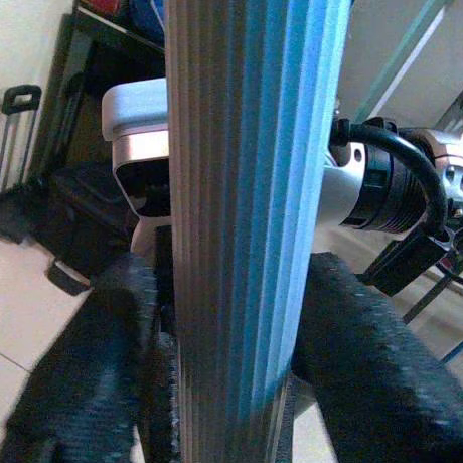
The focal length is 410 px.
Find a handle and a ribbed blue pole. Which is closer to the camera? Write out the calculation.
Handle: pixel (28, 90), depth: about 107.3 cm
Ribbed blue pole: pixel (254, 64), depth: about 5.1 cm
Comparison: 5.1 < 107.3
Closer: ribbed blue pole
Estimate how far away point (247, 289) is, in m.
0.06
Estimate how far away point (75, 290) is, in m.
1.09
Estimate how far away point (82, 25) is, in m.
1.12
